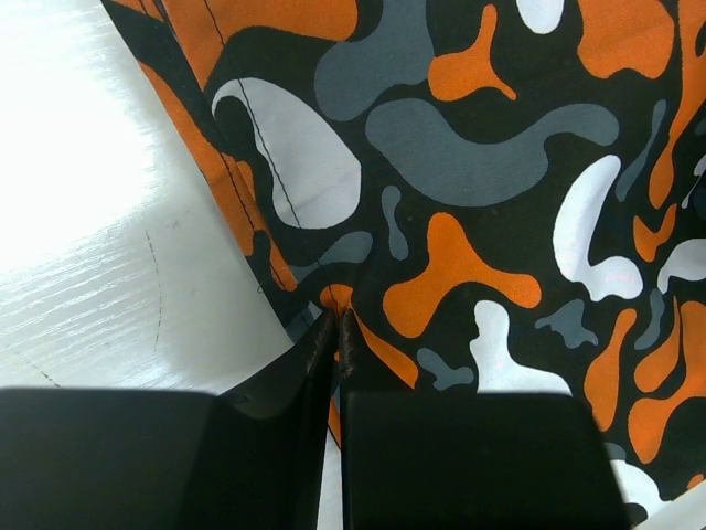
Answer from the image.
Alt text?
A dark gripper at the edge of a patterned cloth on a shiny, light surface.
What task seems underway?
Grasping or handling a piece of fabric
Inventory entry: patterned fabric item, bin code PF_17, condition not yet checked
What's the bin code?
The bin code is PF_17.
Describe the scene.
Two dark gripper fingers are closed near the edge of a piece of fabric with a camouflage-like pattern in orange, grey, white and black. The fabric lies on a pale, shiny surface with a bright glare at the left. A line of stitching runs along the fabric's edge.
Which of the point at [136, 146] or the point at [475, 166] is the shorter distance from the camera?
It looks like the point at [136, 146] is nearer.
